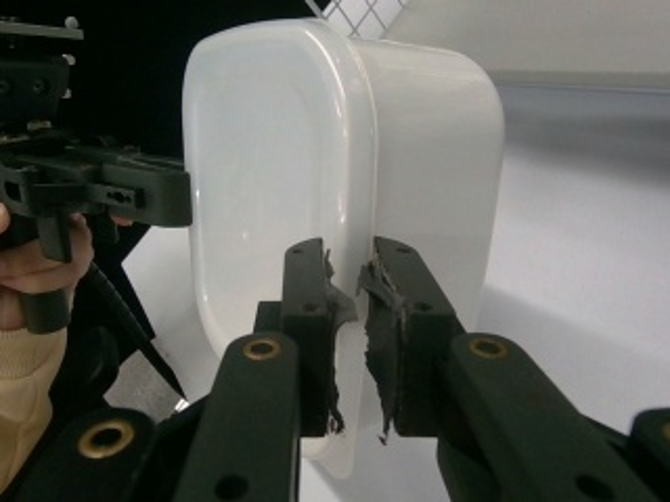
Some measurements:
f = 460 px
Can you tell me which is farther away, the surface at (461,383) or the surface at (331,283)?

The surface at (331,283)

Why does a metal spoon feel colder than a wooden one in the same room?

Metal conducts heat away from your hand faster than wood does.

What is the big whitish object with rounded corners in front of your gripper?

It is a white plastic container with a lid.

Along the viewing direction, how far away is the surface at (197,180)? Round it.

19 centimetres

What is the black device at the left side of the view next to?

The black device is next to the white plastic container.

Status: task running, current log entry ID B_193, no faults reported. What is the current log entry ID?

It's B_193.

What's the z-distance of the surface at (641,80) from the camera? Round it.

22 centimetres

Which has the larger distance to the camera, the container at pixel (338,134) or the surface at (645,63)?

The surface at (645,63)

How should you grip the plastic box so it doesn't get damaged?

Gently, with light, even pressure.

